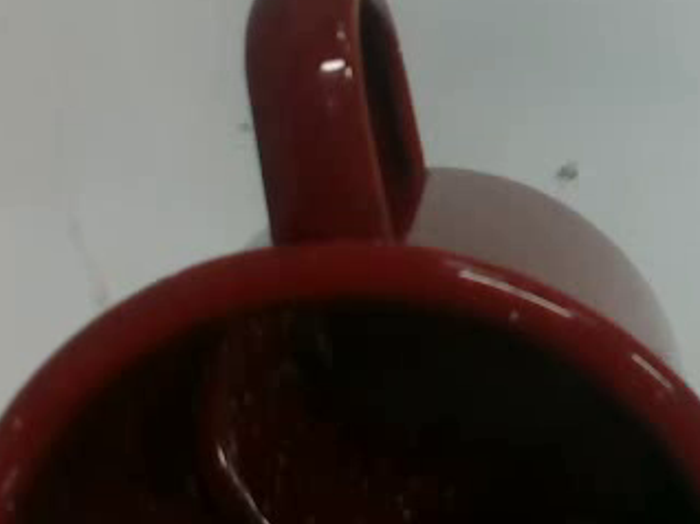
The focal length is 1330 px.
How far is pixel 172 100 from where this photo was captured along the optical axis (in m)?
0.443

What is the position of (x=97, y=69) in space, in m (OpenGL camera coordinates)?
(-0.083, 0.064, -0.453)

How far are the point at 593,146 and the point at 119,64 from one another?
6.34 inches

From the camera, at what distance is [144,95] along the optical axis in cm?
44.7

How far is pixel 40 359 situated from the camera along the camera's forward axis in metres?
0.452

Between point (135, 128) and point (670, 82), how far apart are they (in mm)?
175

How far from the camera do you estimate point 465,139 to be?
0.411 metres

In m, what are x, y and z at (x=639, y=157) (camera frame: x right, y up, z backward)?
(0.087, 0.031, -0.393)

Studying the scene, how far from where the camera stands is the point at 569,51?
0.403 metres

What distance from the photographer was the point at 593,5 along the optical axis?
40.2 cm

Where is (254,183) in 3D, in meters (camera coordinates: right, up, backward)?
(-0.031, 0.025, -0.432)

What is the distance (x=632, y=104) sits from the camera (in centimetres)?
39.5

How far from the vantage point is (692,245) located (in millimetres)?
385

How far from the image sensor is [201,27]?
443 mm
